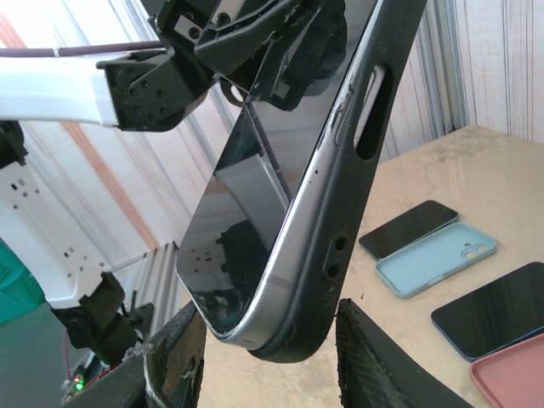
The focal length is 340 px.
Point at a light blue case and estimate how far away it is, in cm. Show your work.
Pixel: (457, 246)
Edges: (386, 283), (482, 232)
Size in the image = √((482 − 386)² + (283 − 232)²) = 109 px
Real size ≈ 15.2 cm
Distance from the camera = focal length × real size ÷ size in the image = 340 × 15.2 ÷ 109 = 47.4 cm
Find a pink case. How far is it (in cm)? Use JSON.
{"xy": [508, 376], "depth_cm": 31.2}
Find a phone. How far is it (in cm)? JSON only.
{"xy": [501, 314], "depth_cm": 35.8}
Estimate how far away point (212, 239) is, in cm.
9.6
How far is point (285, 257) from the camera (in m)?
0.06
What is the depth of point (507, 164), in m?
0.58
